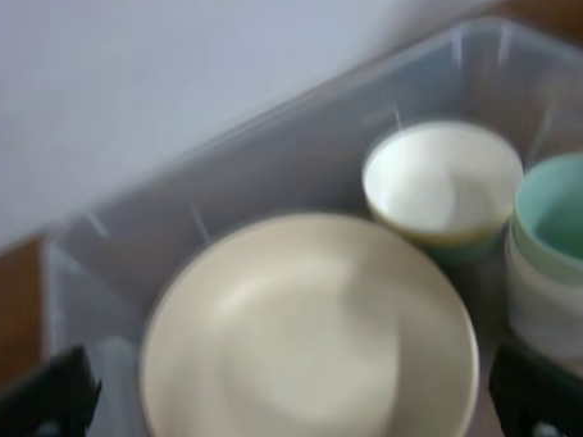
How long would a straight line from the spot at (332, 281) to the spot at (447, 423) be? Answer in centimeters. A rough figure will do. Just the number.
14
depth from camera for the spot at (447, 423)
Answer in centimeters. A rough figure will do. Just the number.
22
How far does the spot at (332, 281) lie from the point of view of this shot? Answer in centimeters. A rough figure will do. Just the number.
33
